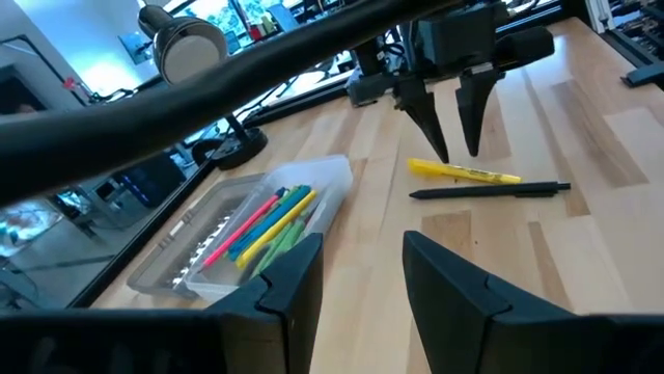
Measured left/right from the fingertips, the yellow marker sits 0.125 m right.
To line the gripper up with the black pen, it needs to move 0.135 m right.
